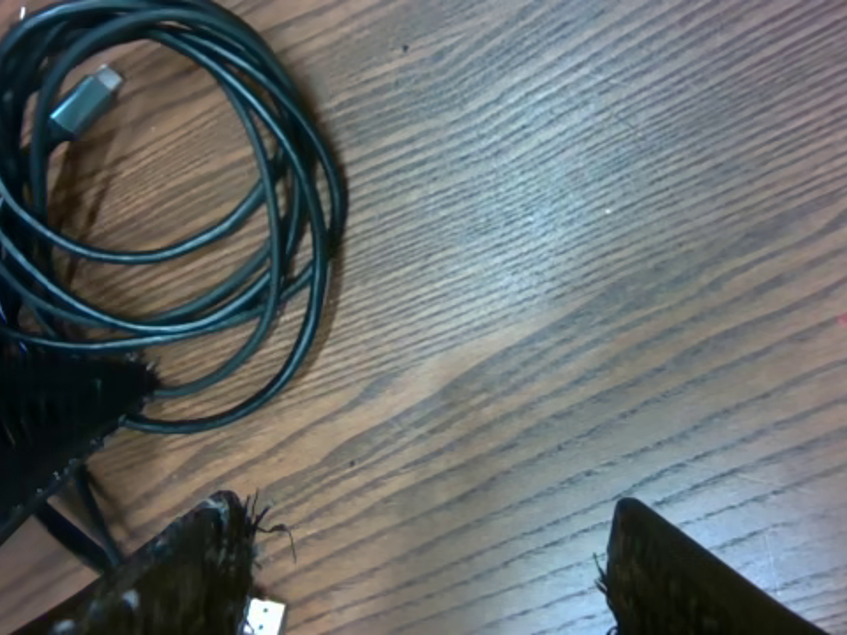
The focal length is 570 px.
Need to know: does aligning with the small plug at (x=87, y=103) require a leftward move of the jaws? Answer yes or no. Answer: Yes.
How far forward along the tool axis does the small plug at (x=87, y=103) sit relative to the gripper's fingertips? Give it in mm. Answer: Projected onto the approach axis, the distance from the fingertips to the small plug at (x=87, y=103) comes to 142 mm.
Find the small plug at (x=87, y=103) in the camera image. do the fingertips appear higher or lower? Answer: In the camera image, the fingertips appear lower than the small plug at (x=87, y=103).
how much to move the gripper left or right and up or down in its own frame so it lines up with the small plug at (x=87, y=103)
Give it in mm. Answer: The sideways and vertical offset from the gripper's axis to the small plug at (x=87, y=103) is 125 mm to the left and 56 mm up.
